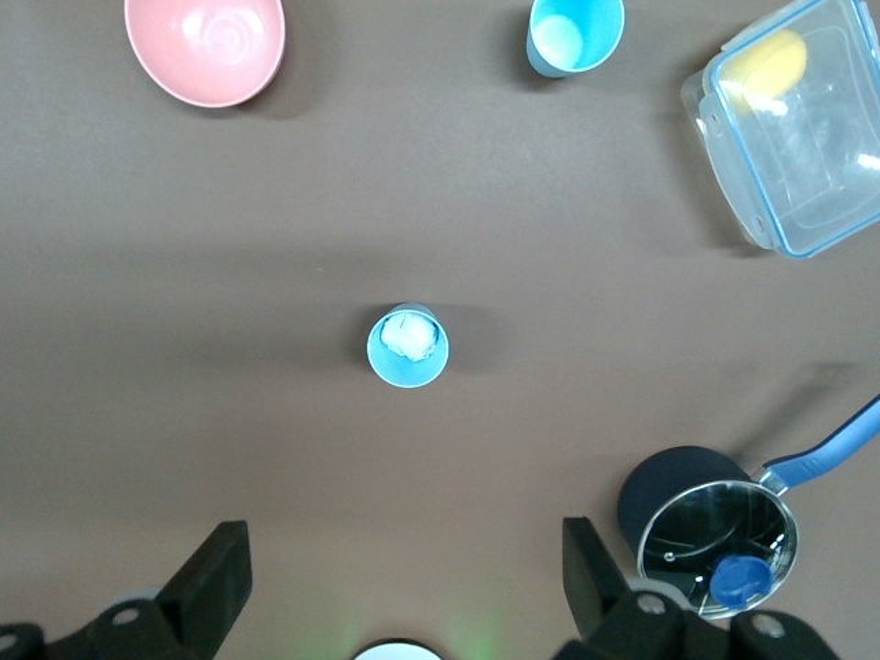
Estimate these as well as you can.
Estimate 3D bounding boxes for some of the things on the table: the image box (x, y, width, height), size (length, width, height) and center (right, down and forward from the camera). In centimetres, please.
small blue cup: [367, 302, 83, 87]; [7.9, 7.4, 6.0]; [-3.4, 1.4, 55.4] cm

